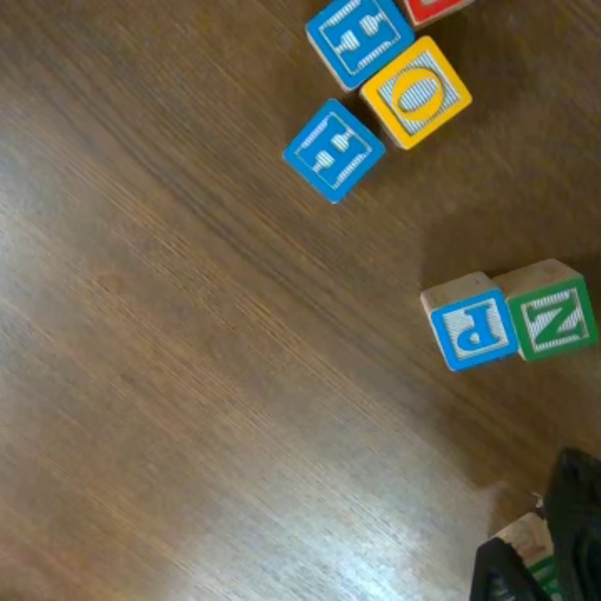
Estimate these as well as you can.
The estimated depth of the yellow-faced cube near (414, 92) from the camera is 20.5 cm.
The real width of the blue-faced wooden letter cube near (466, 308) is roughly 3.1 cm.
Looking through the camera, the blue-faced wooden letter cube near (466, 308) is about 22.5 cm away.
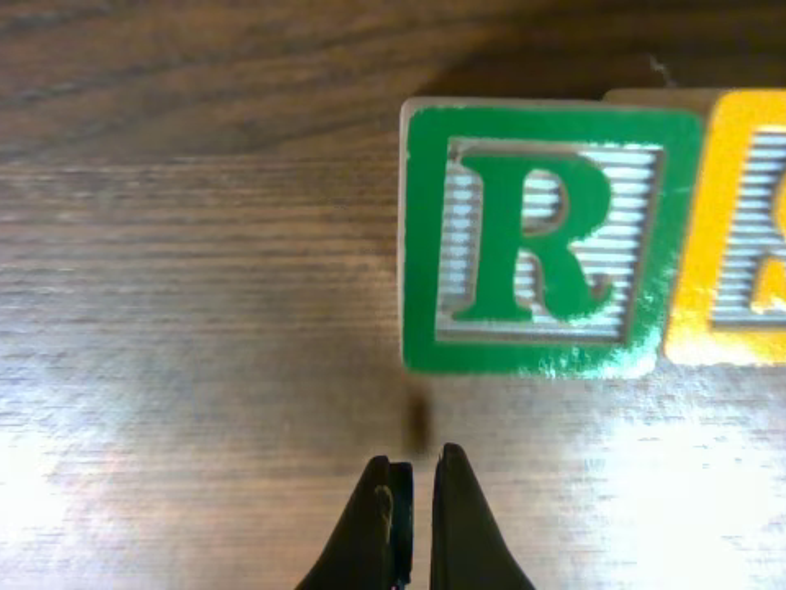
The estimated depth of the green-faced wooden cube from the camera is 5.6 cm.
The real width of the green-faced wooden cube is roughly 3.0 cm.
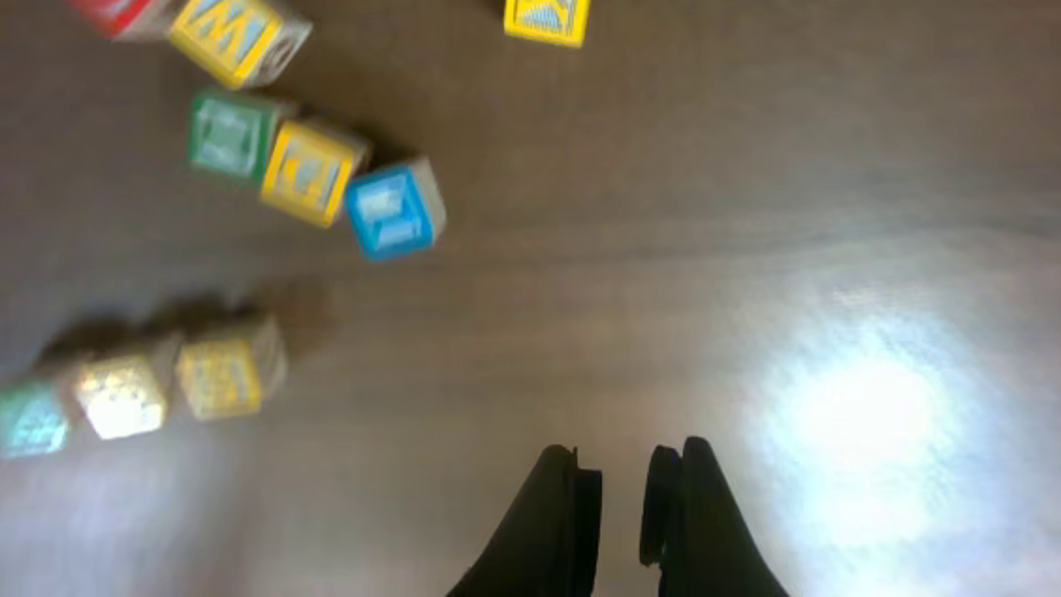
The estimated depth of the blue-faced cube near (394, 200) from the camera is 24.8 cm.
